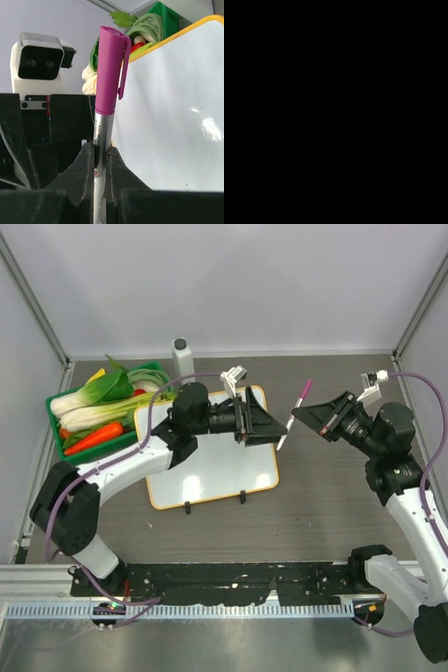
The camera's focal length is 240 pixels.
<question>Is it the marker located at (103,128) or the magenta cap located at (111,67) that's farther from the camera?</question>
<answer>marker</answer>
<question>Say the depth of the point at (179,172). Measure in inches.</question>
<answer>15.6</answer>
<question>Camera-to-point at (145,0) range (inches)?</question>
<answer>33.0</answer>
